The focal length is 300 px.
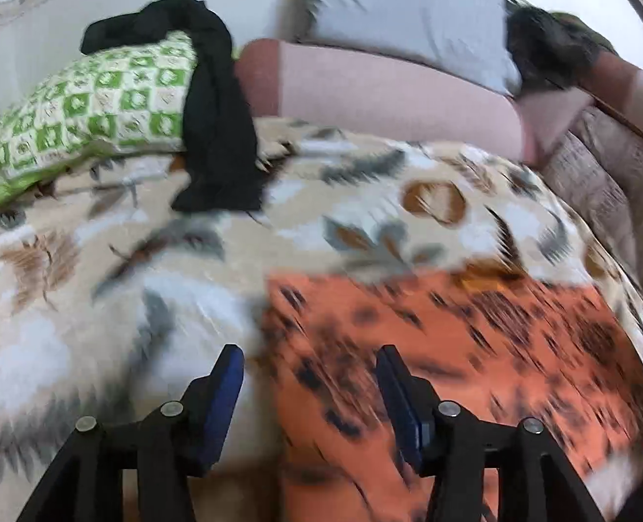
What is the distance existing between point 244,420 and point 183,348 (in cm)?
6.8

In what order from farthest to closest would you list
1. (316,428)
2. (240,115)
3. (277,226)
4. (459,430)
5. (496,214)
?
(496,214) > (240,115) > (277,226) > (316,428) > (459,430)

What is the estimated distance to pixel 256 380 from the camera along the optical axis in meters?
0.206

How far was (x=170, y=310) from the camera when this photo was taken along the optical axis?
0.205 metres

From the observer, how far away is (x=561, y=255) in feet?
1.388

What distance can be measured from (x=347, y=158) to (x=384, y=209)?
132 mm

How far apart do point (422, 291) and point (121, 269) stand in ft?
0.995

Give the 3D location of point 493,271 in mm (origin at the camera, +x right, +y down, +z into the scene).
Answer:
(203, 10, 314)

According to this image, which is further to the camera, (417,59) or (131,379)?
(417,59)

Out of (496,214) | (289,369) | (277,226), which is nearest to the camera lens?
(289,369)

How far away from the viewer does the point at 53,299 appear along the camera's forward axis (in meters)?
0.215

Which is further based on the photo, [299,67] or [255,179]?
[299,67]

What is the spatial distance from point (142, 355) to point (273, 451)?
113 mm

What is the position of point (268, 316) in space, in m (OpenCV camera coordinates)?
(-0.040, 0.042, 0.223)

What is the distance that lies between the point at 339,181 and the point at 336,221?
0.106m

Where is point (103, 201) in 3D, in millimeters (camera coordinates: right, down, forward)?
(-301, -87, 332)

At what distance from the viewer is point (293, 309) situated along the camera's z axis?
0.701 ft

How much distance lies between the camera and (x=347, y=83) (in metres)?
0.527

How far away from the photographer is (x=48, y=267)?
9.60 inches

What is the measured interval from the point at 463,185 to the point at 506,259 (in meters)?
0.197

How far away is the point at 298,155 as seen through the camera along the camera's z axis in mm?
473

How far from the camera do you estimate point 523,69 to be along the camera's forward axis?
65.0 cm

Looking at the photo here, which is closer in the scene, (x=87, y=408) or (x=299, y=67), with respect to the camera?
(x=87, y=408)
